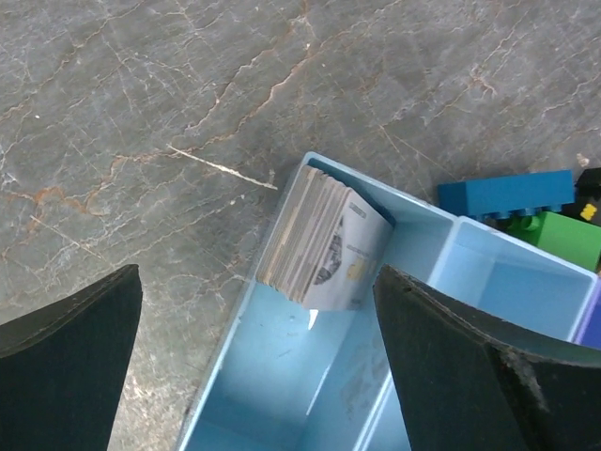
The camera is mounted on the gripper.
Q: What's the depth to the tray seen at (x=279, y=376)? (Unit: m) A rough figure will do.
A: 0.25 meters
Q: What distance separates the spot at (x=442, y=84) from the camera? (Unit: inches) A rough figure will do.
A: 10 inches
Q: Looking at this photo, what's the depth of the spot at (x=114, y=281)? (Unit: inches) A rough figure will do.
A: 5 inches
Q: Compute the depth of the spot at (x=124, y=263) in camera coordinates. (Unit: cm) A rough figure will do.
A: 23 centimeters
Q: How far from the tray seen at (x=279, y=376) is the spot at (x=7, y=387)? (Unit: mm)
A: 194 millimeters
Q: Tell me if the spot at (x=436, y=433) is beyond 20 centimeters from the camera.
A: no
